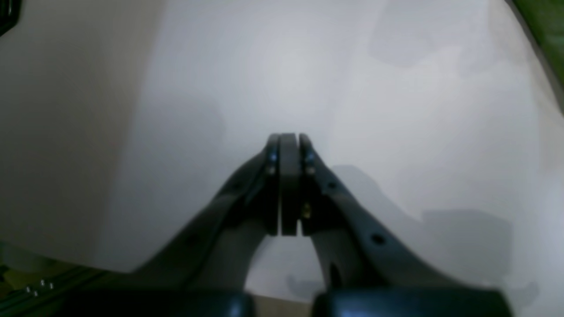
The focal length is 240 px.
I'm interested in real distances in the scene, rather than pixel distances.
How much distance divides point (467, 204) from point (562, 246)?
0.052 m

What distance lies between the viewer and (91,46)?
22.8cm

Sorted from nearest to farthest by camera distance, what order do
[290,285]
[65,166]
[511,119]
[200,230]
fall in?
[200,230] → [511,119] → [290,285] → [65,166]

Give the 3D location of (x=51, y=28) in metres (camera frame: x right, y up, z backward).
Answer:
(-0.243, 0.137, -0.241)

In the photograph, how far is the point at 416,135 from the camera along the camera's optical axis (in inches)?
5.87

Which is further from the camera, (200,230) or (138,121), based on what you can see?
(138,121)

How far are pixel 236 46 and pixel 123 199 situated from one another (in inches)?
7.27

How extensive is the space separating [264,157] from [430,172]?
11.0 cm

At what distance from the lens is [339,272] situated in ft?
0.247

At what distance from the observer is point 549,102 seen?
12.7 cm

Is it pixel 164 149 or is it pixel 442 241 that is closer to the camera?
pixel 442 241

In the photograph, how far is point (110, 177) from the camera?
0.238 meters

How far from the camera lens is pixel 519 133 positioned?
5.21 inches

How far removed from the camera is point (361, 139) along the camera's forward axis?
0.160m

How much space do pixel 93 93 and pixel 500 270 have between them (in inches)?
14.05

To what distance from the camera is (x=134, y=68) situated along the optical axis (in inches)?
8.48

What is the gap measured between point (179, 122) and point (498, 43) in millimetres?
227

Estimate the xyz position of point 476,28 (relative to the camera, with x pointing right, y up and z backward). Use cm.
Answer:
(10.8, 7.5, -13.4)

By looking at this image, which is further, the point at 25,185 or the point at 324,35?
the point at 25,185

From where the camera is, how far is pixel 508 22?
5.11 inches

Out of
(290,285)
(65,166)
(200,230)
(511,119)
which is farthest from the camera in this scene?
(65,166)

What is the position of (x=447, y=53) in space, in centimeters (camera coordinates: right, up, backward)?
(9.5, 6.3, -14.0)

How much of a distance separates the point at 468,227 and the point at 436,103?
3.07 inches
